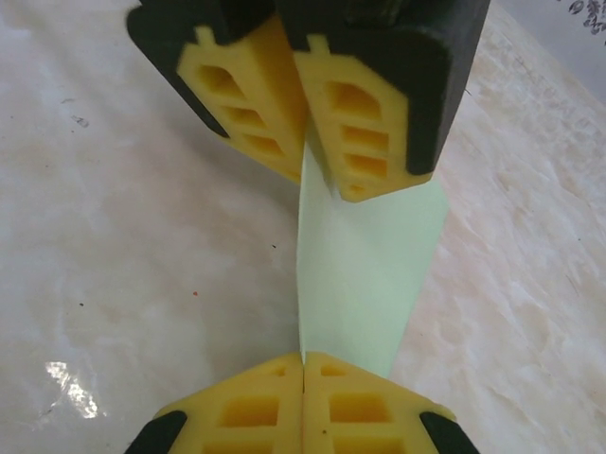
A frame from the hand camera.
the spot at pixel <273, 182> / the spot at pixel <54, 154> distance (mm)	77
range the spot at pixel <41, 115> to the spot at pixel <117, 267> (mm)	60
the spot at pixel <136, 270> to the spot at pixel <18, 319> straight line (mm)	31
